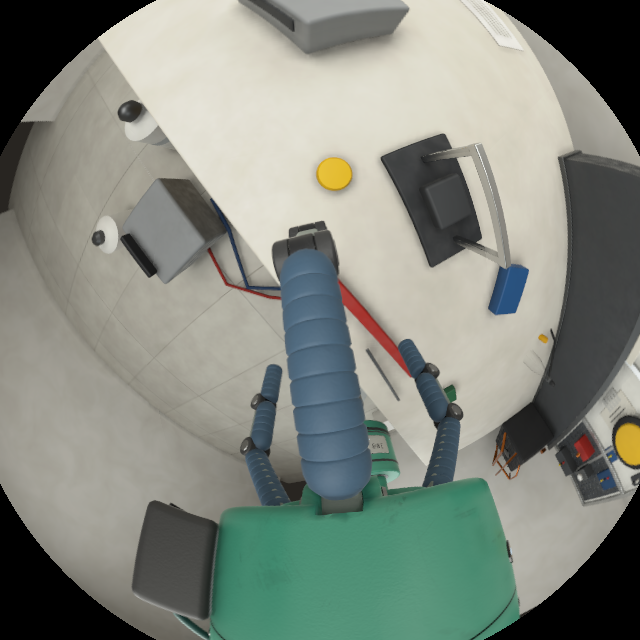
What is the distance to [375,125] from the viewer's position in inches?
11.76

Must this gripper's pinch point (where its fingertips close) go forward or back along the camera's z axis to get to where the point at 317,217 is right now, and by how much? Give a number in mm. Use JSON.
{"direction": "forward", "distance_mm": 227}

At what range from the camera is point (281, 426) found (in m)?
2.21

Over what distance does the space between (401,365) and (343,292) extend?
306 mm

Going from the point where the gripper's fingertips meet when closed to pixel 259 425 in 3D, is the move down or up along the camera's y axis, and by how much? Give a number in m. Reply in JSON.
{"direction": "down", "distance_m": 0.071}

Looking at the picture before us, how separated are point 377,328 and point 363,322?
0.04 m

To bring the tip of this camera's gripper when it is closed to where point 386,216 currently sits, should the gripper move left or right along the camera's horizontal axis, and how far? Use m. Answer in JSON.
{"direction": "right", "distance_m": 0.130}

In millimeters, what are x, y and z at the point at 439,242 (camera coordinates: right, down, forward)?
(275, -178, 424)

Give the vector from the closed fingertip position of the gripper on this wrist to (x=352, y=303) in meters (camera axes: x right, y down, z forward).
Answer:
(0.063, -0.042, 0.310)

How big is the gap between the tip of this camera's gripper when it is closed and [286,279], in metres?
0.12

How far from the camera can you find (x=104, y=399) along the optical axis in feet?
4.66

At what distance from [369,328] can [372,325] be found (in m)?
0.01

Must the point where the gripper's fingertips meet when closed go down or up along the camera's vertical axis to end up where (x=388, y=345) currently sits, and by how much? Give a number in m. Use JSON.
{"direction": "down", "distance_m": 0.064}

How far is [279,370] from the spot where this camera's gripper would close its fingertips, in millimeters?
65

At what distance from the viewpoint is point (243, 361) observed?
1659 mm

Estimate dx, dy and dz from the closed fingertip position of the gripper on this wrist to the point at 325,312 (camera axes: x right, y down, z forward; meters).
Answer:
(-0.009, -0.006, -0.128)

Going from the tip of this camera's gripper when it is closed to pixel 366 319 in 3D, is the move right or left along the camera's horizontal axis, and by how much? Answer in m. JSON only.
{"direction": "right", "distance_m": 0.101}

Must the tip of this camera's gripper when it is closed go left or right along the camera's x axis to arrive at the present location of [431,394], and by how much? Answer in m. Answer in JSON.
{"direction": "right", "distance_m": 0.067}

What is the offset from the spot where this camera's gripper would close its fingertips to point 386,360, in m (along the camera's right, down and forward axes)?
(0.189, 0.117, 0.446)

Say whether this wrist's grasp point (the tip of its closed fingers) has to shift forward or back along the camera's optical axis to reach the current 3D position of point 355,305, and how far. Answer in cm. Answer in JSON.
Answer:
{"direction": "forward", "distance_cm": 31.3}
